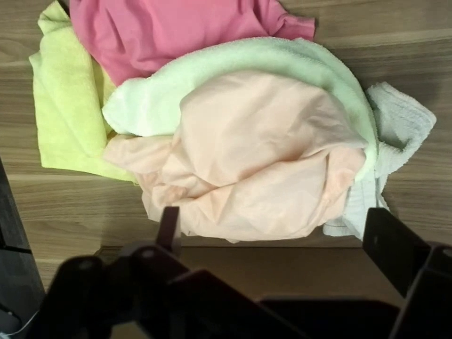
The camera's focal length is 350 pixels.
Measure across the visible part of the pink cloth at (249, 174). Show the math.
Physical span ≈ 19.8 cm
Edge pixels: (197, 88), (288, 238)
Span in the image = √((288 - 197)² + (238 - 88)²) = 175 px
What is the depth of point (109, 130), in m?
0.47
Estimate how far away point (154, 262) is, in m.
0.11
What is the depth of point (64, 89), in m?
0.43
